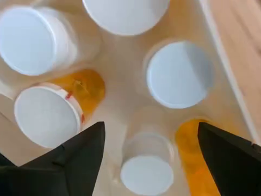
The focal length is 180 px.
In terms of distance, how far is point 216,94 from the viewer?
0.165 metres

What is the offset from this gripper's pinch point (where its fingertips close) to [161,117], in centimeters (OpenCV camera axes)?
(1.7, 0.1, 7.2)

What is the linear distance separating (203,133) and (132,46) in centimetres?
10.0

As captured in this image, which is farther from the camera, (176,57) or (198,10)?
(198,10)

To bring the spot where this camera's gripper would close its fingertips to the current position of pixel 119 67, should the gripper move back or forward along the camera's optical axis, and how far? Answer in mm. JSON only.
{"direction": "forward", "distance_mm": 59}

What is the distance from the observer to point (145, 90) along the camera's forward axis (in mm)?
172

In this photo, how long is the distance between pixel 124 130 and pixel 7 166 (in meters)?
0.166

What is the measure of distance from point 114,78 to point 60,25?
0.258ft

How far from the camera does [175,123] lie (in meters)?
0.180

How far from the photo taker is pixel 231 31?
0.477 ft

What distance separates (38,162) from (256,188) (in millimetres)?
76

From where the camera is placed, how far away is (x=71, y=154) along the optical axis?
2.61 inches

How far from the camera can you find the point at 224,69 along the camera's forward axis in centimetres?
15.7

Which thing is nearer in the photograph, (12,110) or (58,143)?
(58,143)

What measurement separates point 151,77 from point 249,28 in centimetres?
11.2

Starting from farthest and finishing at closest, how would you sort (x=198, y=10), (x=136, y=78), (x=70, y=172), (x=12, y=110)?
(x=12, y=110) → (x=136, y=78) → (x=198, y=10) → (x=70, y=172)

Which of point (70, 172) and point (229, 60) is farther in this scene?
point (229, 60)

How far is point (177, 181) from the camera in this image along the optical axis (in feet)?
0.672

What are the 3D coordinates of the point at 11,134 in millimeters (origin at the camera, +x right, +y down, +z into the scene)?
(-142, 43, 213)

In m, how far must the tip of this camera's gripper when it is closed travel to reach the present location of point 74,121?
0.051

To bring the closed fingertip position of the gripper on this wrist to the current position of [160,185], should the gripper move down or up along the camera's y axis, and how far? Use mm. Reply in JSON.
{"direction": "down", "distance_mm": 40}

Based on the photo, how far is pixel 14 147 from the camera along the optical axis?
0.220m

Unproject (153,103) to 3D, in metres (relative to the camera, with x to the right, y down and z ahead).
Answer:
(0.023, 0.006, 0.176)

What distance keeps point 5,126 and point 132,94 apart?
15.7cm

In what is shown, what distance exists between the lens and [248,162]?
0.207ft

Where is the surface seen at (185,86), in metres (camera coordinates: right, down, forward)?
(0.030, -0.006, 0.094)

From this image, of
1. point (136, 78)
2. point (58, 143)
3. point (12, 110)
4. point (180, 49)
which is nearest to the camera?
point (180, 49)
